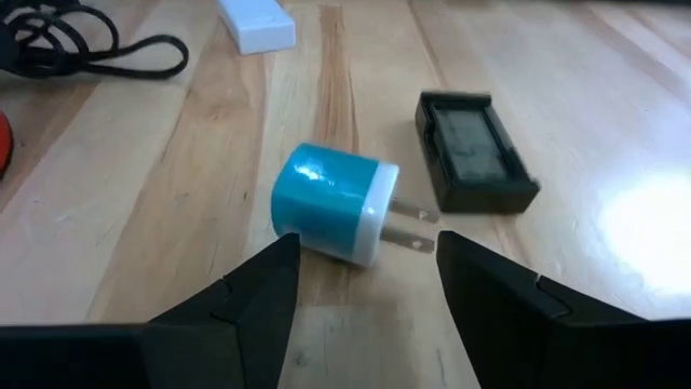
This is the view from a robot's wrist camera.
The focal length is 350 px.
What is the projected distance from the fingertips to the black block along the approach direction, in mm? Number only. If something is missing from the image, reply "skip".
44
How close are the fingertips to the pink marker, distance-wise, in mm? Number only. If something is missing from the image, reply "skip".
skip
